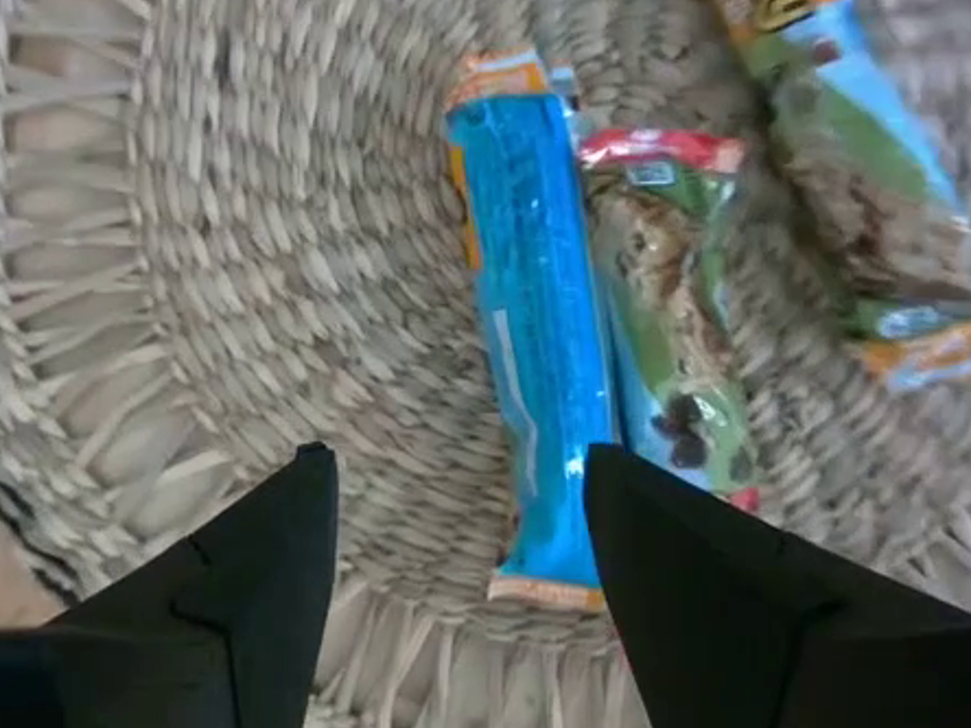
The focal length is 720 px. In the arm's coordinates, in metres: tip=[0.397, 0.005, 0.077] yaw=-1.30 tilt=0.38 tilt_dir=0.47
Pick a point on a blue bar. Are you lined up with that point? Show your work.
Blue bar: at (543, 396)
Where the gripper would land: (472, 434)
Offset right in the image ≈ 0.015 m
Offset up in the image ≈ 0.010 m
Image right, in the arm's axes = (cos(yaw), sin(yaw)) = (cos(-1.30), sin(-1.30)) = (0.267, -0.964)
Image up, in the arm's axes = (-sin(yaw), cos(yaw)) = (0.964, 0.267)
Move = offset right · image right + offset up · image up = 0.015 · (0.267, -0.964) + 0.010 · (0.964, 0.267) = (0.014, -0.012) m
Target = tip + move = (0.397, 0.005) + (0.014, -0.012) = (0.411, -0.007) m
Length of the move = √(0.014² + (-0.012)²) = 0.018 m
Lined up (within 0.02 m)? 0.018 < 0.02, so yes
